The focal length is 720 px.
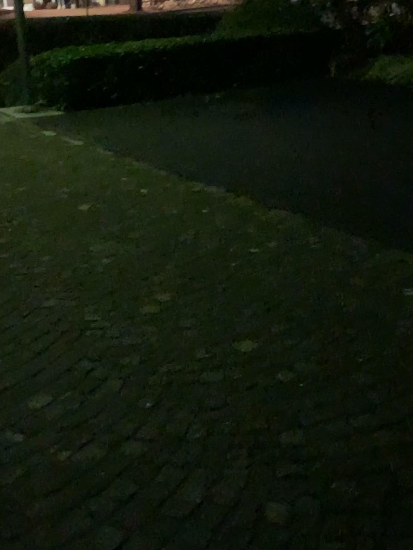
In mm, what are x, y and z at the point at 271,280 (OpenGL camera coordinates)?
(352, -29, -3845)

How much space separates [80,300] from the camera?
143 inches

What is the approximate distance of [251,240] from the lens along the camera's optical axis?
174 inches

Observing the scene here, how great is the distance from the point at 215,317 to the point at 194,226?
131 centimetres

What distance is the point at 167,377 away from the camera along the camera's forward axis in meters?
2.92

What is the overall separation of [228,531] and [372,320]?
1.57 meters

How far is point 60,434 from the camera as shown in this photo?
258cm

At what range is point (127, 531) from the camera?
2.12 meters

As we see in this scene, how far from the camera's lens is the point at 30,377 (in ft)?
9.66

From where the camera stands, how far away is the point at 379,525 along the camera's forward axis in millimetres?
2110

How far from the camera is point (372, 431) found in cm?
255

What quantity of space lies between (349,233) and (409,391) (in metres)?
1.87

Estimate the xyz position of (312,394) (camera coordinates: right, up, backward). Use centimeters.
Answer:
(41, -47, -279)

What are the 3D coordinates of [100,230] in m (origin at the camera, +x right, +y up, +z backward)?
(-0.68, 0.29, -4.60)

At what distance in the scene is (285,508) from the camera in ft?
7.18
